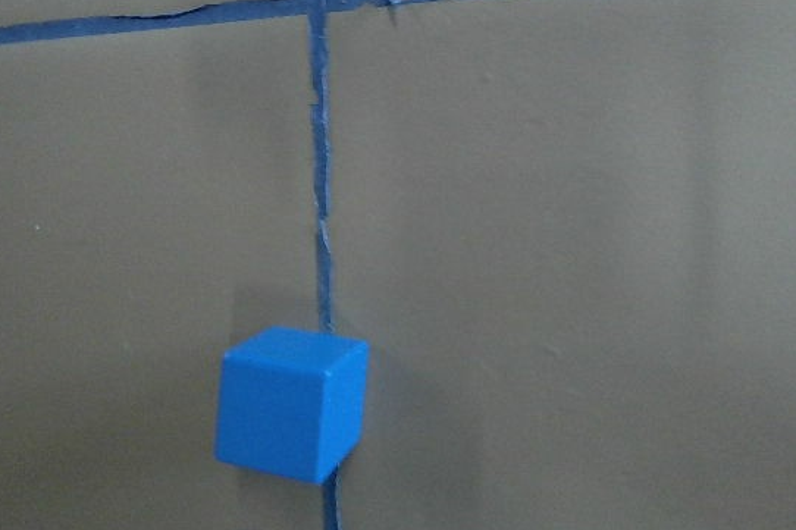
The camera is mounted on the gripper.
true width of the blue block: 6.7 centimeters
